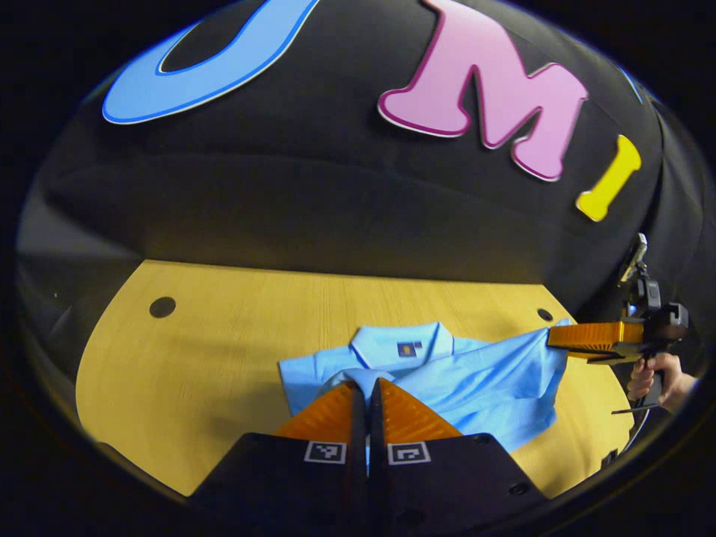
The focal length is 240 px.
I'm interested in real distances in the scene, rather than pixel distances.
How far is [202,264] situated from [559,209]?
735mm

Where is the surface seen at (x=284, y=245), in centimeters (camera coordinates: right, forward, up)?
(-11.8, 36.9, 4.3)

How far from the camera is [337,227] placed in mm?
348

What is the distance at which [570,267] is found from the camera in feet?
1.632

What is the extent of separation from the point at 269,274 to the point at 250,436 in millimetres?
398

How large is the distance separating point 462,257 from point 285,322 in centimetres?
35.1

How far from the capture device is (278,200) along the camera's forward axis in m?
0.294

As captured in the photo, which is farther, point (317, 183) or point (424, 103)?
point (317, 183)

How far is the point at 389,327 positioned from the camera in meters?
0.370

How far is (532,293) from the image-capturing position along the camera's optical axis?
0.543 meters

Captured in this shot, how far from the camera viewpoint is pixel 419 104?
0.202 metres

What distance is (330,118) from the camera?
0.212m

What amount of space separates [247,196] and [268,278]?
19.6 centimetres

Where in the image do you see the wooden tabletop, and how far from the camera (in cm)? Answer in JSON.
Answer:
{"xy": [207, 359], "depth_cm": 26.4}

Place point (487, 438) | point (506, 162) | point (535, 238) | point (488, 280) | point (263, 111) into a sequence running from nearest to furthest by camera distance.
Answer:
point (487, 438)
point (263, 111)
point (506, 162)
point (535, 238)
point (488, 280)

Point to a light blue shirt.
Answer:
(484, 381)

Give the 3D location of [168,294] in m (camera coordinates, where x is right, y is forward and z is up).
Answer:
(-0.351, 0.337, -0.052)

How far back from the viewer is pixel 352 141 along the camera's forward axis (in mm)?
238

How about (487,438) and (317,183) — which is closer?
(487,438)

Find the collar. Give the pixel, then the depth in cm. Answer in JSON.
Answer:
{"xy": [400, 342], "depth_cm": 35.0}
